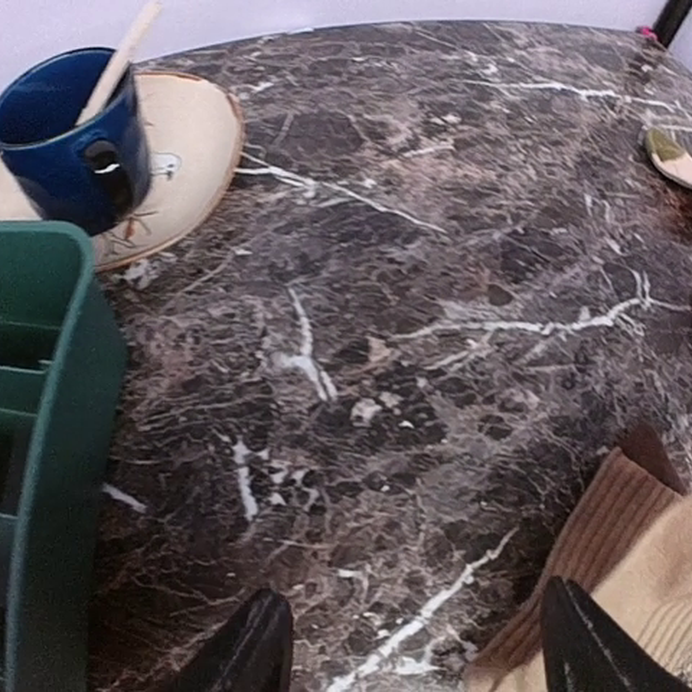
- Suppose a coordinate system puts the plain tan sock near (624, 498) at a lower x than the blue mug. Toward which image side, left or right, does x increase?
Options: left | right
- left
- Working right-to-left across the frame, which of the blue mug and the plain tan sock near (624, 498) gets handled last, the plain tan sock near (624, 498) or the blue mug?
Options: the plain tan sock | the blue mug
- the blue mug
